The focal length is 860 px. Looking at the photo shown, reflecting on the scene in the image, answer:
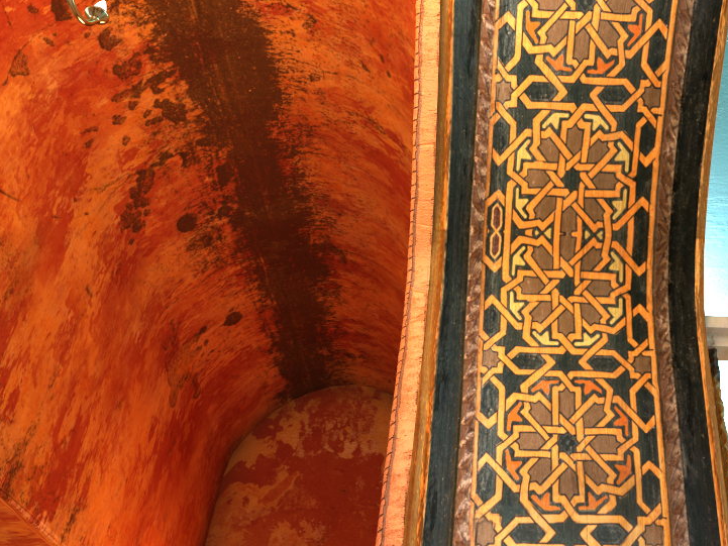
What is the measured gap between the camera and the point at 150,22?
5.00 meters

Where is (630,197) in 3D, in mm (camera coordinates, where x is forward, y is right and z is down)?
(3454, 1093, -318)

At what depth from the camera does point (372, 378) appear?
822 centimetres

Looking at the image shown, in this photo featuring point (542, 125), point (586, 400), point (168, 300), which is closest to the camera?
point (586, 400)

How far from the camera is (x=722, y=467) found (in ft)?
9.62

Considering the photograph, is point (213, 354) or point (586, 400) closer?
point (586, 400)

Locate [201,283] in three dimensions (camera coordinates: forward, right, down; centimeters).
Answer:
(653, -114, 8)

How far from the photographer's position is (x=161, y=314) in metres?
6.31

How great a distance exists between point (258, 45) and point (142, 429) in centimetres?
268

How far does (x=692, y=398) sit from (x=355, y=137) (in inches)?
125

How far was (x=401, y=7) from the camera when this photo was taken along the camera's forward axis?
14.6 feet

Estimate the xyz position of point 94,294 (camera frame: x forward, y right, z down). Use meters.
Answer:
(5.39, -1.53, 0.13)

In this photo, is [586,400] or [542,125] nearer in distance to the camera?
[586,400]

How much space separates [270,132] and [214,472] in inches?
130

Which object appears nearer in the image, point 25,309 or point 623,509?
point 623,509

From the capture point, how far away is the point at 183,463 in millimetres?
6970

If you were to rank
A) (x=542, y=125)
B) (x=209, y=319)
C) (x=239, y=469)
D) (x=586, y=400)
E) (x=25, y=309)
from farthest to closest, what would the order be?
(x=239, y=469), (x=209, y=319), (x=25, y=309), (x=542, y=125), (x=586, y=400)

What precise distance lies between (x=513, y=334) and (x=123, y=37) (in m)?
2.85

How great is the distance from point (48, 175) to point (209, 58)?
113 cm

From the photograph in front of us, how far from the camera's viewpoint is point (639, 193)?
3447 mm

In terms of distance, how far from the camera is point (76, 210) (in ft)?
16.8

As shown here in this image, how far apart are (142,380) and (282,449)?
88.3 inches

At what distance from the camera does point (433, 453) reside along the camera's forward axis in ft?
10.2
